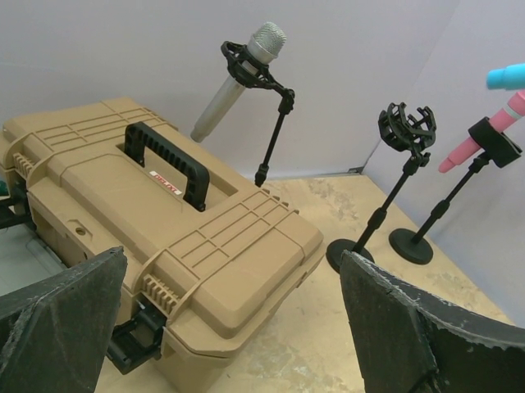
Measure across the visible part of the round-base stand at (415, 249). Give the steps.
Real size ≈ 10.8 cm
Edges: (391, 232), (430, 260)
Size in pixels = sqrt((430 - 391)^2 + (260 - 232)^2) = 48 px
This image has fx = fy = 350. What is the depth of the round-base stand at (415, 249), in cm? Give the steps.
Depth = focal length * real size / size in pixels = 350 * 10.8 / 48 = 78.8 cm
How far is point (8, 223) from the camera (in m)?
0.444
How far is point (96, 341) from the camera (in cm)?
11.7
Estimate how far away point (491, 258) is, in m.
0.819
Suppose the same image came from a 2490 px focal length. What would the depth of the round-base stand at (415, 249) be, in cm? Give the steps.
Depth = focal length * real size / size in pixels = 2490 * 10.8 / 48 = 560.2 cm
